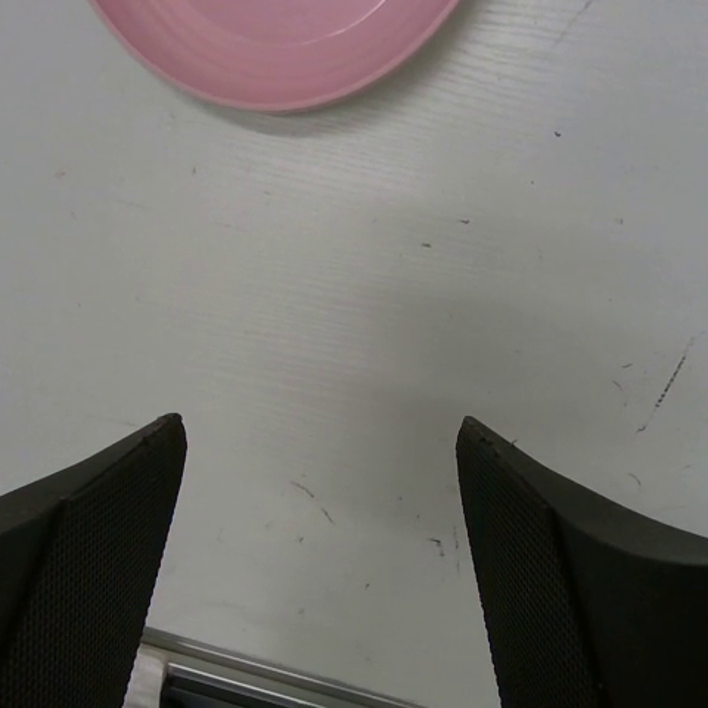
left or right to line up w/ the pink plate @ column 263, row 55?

left

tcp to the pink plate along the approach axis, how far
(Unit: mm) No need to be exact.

approximately 203 mm

